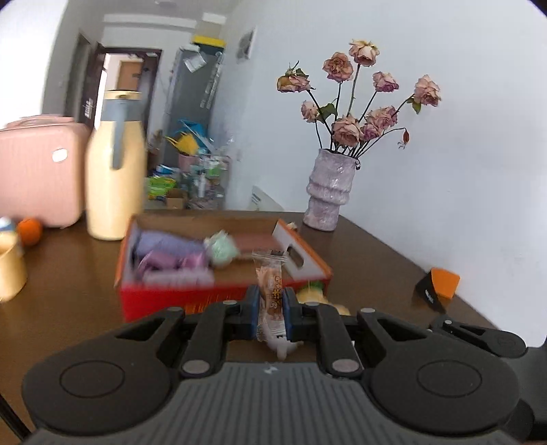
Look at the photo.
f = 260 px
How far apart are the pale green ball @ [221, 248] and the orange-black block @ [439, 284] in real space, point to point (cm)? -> 53.1
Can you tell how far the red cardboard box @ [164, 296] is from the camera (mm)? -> 300
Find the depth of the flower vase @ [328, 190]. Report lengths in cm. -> 73.0
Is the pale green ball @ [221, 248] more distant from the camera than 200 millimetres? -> yes
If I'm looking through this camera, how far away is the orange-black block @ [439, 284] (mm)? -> 535
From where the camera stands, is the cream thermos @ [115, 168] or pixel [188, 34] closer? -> cream thermos @ [115, 168]
